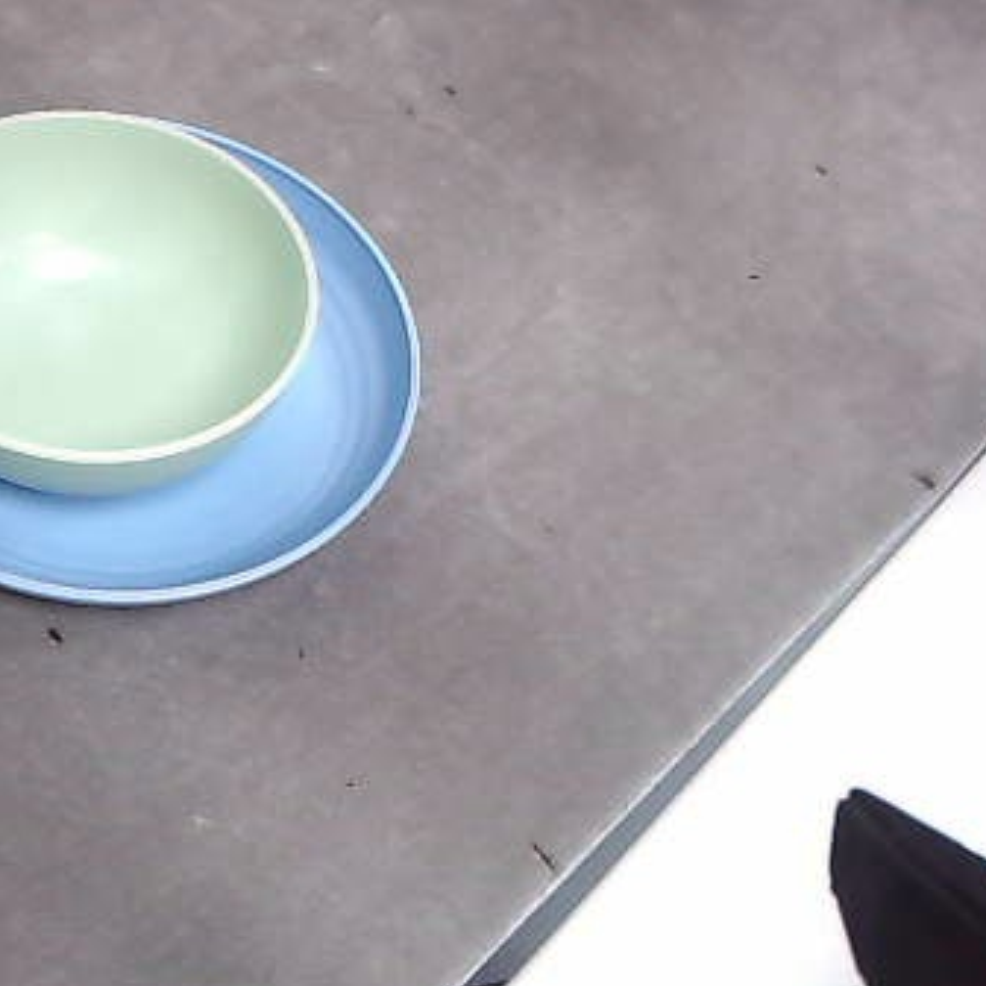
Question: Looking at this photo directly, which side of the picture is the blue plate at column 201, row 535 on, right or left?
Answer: Left

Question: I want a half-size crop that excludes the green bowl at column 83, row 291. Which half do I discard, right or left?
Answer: Left

